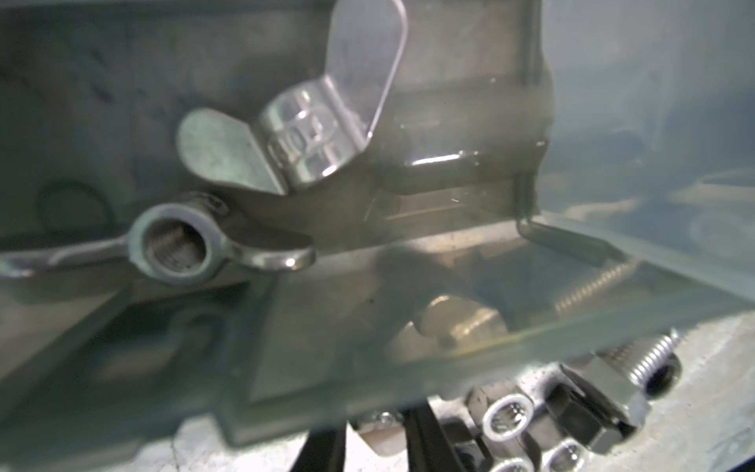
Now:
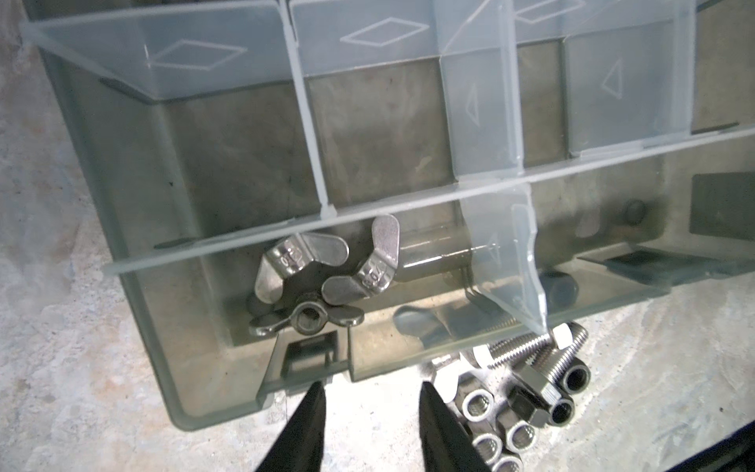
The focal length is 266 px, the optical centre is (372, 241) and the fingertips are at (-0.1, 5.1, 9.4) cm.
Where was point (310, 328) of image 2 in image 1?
[186, 271]
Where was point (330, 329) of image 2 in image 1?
[236, 279]
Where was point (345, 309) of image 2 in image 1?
[267, 231]
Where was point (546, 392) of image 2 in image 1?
[633, 406]
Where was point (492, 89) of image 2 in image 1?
out of view
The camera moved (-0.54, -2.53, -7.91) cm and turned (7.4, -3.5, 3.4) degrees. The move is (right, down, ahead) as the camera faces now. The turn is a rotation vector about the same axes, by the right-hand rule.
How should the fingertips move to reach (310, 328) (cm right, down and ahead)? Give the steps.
Same point in image 1: (186, 271)
Lens distortion: small
Corrected for the turn = (186, 271) rotated by (-7.4, 3.5, -3.4) degrees = (208, 315)
Disparity in x = 208 - 310 = -102 px
Pixels from centre = 208 - 372 = -164 px
Depth = (focal length * move right - pixels from centre * move ahead) / disparity = (266 * (-0.54) - (-164) * (-7.91)) / (-102) = (-143.64 - 1297.24) / (-102) = -1440.88 / (-102) = 14.1 cm
Right of the camera ≈ -3.3 cm
Down from the camera ≈ 4.3 cm
Offset = (right, down, depth) - fingertips = (-3.3, 4.3, 14.1) - (-0.1, 5.1, 9.4) = (-3.2, -0.8, 4.7) cm
Would closing now pinch that exact spot? no
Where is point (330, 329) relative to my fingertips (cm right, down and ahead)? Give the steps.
Same point in image 1: (236, 279)
Lens distortion: small
Corrected for the turn = (236, 279) rotated by (-7.4, 3.5, -3.4) degrees = (256, 321)
Disparity in x = 256 - 330 = -74 px
Pixels from centre = 256 - 372 = -116 px
Depth = (focal length * move right - pixels from centre * move ahead) / disparity = (266 * (-0.54) - (-116) * (-7.91)) / (-74) = (-143.64 - 917.56) / (-74) = -1061.2 / (-74) = 14.3 cm
Right of the camera ≈ -2.2 cm
Down from the camera ≈ 4.4 cm
Offset = (right, down, depth) - fingertips = (-2.2, 4.4, 14.3) - (-0.1, 5.1, 9.4) = (-2.1, -0.7, 4.9) cm
Would closing now pinch that exact spot? no
